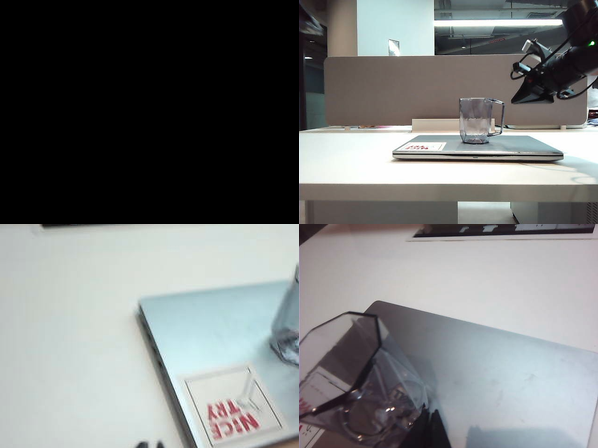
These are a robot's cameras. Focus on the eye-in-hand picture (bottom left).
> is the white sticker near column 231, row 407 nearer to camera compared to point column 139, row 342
Yes.
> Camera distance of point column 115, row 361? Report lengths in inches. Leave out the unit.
16.5
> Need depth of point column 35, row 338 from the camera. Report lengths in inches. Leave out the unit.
17.0
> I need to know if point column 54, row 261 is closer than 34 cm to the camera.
No.
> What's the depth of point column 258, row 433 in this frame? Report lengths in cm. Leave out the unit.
35.0
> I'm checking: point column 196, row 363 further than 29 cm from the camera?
Yes.
